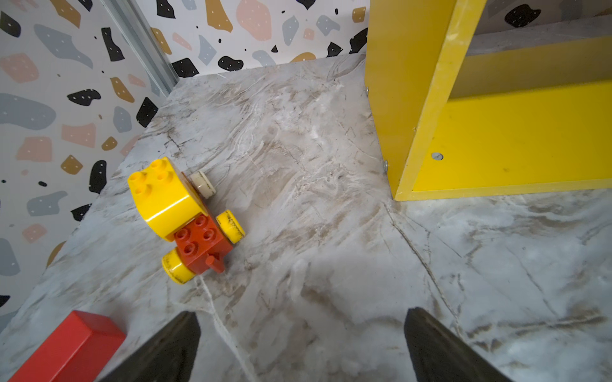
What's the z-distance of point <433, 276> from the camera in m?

roughly 0.152 m

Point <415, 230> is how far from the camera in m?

roughly 0.172 m

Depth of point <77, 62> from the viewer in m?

roughly 0.292 m

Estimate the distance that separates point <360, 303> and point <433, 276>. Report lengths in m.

roughly 0.055 m

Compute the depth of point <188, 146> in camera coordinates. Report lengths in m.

roughly 0.287 m

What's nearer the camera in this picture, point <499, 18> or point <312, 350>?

point <312, 350>

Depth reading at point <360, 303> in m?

roughly 0.150 m

